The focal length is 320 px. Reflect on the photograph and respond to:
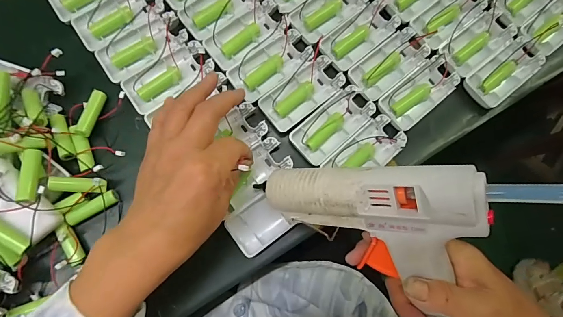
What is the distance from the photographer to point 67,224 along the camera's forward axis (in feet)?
1.04

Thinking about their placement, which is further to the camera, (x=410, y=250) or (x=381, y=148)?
(x=381, y=148)

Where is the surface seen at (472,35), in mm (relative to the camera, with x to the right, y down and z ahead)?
(218, -141, 368)

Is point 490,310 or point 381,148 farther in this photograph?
point 381,148

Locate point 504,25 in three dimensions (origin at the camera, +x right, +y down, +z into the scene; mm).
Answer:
(256, -152, 369)

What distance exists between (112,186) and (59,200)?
0.05 metres

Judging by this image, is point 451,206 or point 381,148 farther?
point 381,148

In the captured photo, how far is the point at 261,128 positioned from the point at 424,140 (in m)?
0.18

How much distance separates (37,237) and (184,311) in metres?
0.15

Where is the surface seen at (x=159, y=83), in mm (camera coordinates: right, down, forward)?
(-132, -80, 346)

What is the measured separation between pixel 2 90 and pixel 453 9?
0.48m

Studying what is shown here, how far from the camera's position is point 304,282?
38.3 cm

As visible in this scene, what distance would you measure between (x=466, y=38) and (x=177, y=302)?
424mm

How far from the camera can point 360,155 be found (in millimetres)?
344

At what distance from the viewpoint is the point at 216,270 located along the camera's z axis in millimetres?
333

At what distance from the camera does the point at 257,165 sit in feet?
1.13

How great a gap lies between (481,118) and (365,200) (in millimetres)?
216

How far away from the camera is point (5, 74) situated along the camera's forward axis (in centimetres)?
31.3

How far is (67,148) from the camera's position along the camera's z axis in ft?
1.05

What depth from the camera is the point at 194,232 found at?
0.25m

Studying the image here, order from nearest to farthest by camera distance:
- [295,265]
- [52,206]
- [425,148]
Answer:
[52,206] → [425,148] → [295,265]

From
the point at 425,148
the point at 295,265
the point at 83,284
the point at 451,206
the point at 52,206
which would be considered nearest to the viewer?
the point at 451,206

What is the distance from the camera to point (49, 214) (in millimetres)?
304
